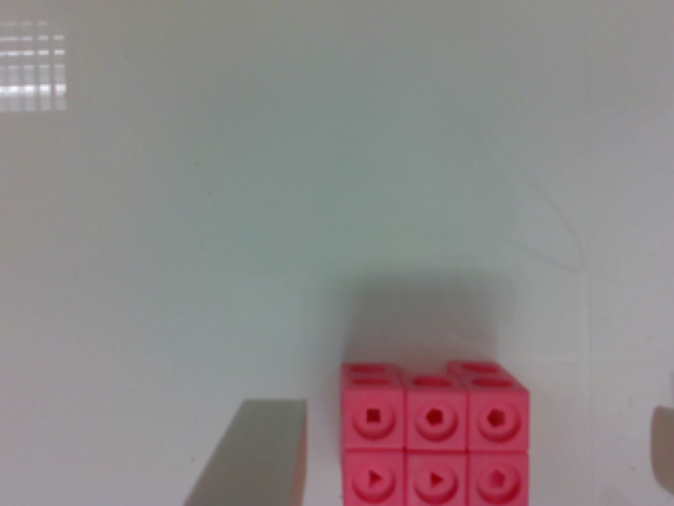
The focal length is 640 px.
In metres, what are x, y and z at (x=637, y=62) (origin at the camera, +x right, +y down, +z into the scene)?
(0.110, -0.070, 0.240)

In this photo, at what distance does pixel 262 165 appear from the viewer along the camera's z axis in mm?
238

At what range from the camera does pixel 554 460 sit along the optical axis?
0.243 meters

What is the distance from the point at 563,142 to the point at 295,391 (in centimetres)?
13.5

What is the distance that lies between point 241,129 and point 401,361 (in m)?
0.104

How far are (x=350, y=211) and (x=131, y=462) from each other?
123 millimetres

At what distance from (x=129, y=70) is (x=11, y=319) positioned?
10.0cm

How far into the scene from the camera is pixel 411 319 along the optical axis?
241 millimetres

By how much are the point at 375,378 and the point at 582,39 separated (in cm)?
14.5

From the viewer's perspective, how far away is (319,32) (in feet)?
0.778

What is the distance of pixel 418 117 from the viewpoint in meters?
0.239

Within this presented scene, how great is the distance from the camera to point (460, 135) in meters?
0.239

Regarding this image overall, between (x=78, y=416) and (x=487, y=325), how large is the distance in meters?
0.154

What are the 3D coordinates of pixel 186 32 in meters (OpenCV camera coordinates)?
(-0.055, -0.079, 0.236)

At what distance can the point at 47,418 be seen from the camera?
23.8 centimetres

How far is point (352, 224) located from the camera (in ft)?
0.785

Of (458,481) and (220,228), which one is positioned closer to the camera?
(458,481)

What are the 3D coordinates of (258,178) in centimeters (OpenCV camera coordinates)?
(-3.0, -2.7, 23.8)

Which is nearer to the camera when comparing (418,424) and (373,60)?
(418,424)

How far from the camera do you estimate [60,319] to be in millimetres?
237
